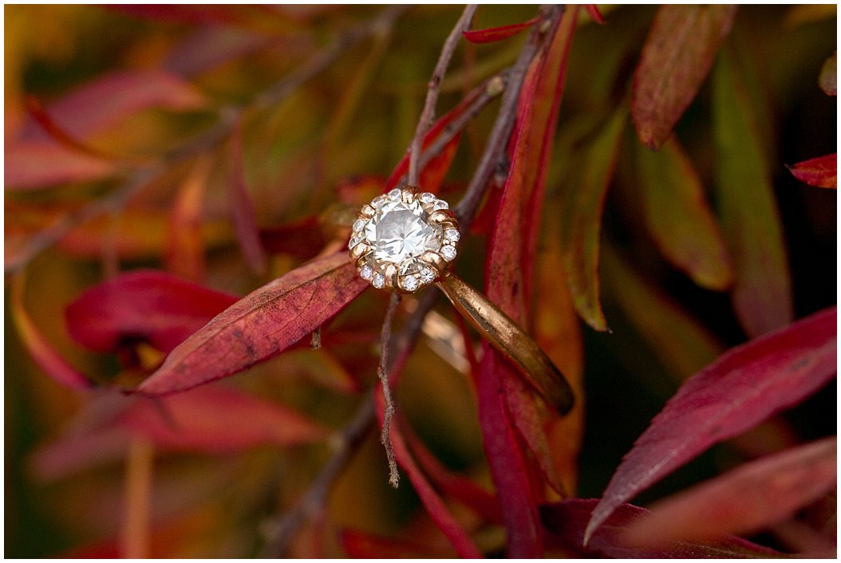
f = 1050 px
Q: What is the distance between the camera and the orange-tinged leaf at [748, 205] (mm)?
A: 118
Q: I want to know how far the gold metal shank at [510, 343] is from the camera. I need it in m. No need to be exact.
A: 0.09
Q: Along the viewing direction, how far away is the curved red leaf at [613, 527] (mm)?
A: 94
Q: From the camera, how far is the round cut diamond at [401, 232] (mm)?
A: 93
